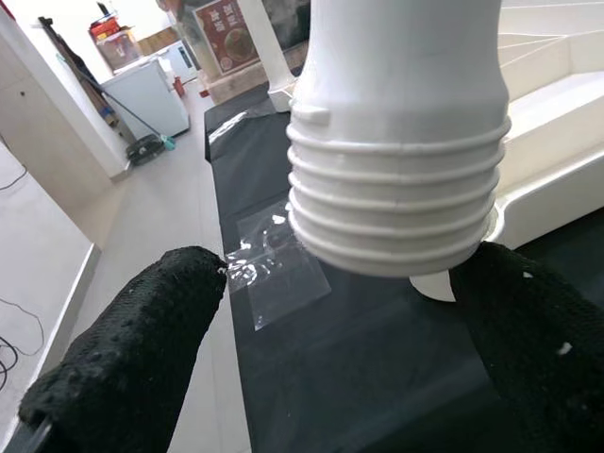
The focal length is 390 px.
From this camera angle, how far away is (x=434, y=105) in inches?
2.42

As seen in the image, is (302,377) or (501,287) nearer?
(501,287)

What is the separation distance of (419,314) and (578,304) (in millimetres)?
157

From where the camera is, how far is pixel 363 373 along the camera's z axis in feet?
0.669

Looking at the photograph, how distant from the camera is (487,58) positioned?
0.065m

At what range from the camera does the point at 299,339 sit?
0.792 ft

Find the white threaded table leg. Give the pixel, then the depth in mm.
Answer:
(396, 132), 63 mm

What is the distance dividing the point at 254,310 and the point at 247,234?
0.345ft

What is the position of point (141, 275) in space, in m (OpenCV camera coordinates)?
(-0.035, 0.010, 0.081)

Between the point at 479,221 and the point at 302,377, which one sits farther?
the point at 302,377

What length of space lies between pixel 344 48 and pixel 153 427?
0.073 metres

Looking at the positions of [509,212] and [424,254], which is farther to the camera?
[509,212]

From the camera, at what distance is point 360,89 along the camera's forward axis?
0.065 m

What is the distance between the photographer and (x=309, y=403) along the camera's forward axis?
203mm

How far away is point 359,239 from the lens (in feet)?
0.228

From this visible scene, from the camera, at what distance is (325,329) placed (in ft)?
0.781

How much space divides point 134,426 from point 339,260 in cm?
4.4

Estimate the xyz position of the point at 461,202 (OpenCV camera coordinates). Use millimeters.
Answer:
(27, -4, 67)
